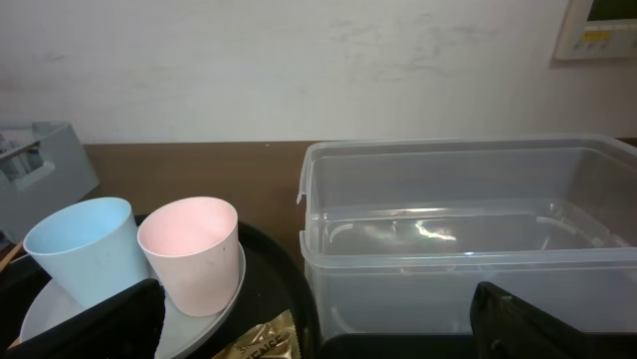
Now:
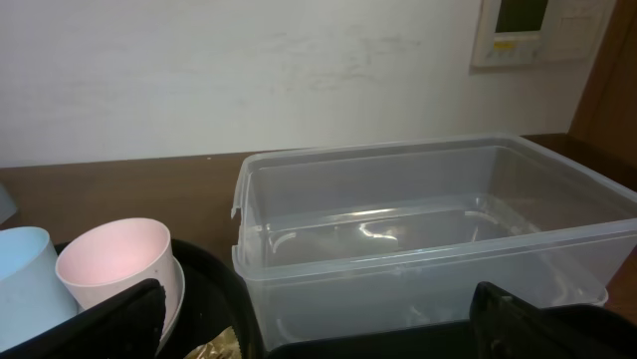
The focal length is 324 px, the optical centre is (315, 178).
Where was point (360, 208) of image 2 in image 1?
[420, 205]
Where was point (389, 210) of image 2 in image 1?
[451, 209]
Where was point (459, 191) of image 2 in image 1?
[531, 195]
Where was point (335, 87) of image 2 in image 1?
[399, 78]
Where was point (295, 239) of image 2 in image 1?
[351, 231]
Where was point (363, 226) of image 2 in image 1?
[422, 224]
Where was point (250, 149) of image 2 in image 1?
[308, 138]
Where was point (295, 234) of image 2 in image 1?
[352, 226]
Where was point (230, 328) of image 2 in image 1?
[288, 311]
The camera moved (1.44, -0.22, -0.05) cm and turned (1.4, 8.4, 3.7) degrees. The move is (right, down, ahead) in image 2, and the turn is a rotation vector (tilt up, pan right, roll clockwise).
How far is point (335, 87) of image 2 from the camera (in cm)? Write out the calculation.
In image 1: (399, 78)
Lens distortion: small
Corrected for the turn = (399, 78) rotated by (-1.4, -8.4, -3.7) degrees = (343, 85)
Shift in x = 343 − 335 = 8 px, too small to triangulate
Depth ≈ 58.9 cm
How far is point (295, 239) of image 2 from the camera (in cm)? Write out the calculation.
In image 1: (351, 231)
Lens distortion: small
Corrected for the turn = (351, 231) rotated by (-1.4, -8.4, -3.7) degrees = (307, 238)
Shift in x = 307 − 295 = 12 px
Pixels from centre = 307 − 315 = -8 px
Depth = (focal length × move right − pixels from centre × move ahead) ÷ shift = (324 × 1.44 − (-8) × (-0.05)) ÷ 12 = (466.56 − 0.4) ÷ 12 = 466.16 ÷ 12 = 38.8 cm
